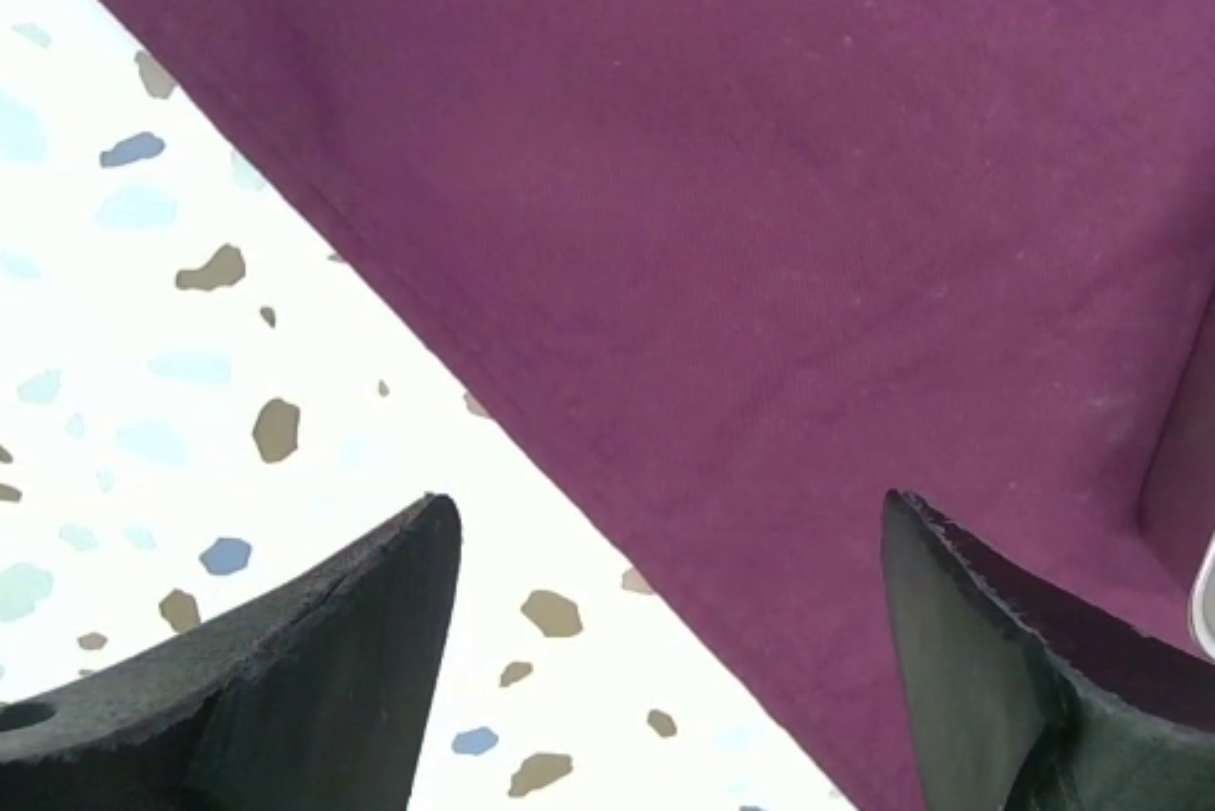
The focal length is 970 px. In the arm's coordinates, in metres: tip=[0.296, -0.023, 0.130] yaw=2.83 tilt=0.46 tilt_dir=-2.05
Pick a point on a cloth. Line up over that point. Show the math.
Cloth: at (794, 110)
Going straight down, the gripper lands at: (652, 270)
Error right in the picture: about 0.036 m
Error up in the picture: about 0.041 m
Picture right, in the arm's axes = (cos(yaw), sin(yaw)) = (cos(2.83), sin(2.83)) = (-0.952, 0.307)
Picture up, in the arm's axes = (-sin(yaw), cos(yaw)) = (-0.307, -0.952)
Move = error right * picture right + error up * picture up = 0.036 * (-0.952, 0.307) + 0.041 * (-0.307, -0.952) = (-0.047, -0.028) m
Goal = tip + move = (0.296, -0.023) + (-0.047, -0.028) = (0.249, -0.051) m
Distance to move = sqrt((-0.047)^2 + (-0.028)^2) = 0.055 m
Already lined up (within 0.02 m)? 0.055 >= 0.02, so no
